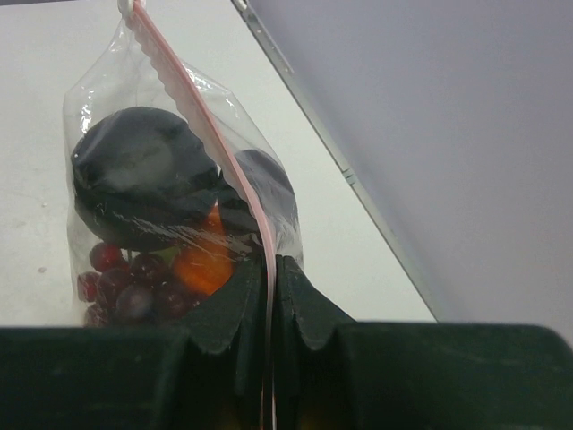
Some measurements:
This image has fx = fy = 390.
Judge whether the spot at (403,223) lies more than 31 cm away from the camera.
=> Yes.
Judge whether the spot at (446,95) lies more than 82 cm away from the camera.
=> No.
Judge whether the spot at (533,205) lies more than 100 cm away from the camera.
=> No.
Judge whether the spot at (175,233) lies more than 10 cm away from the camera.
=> Yes.
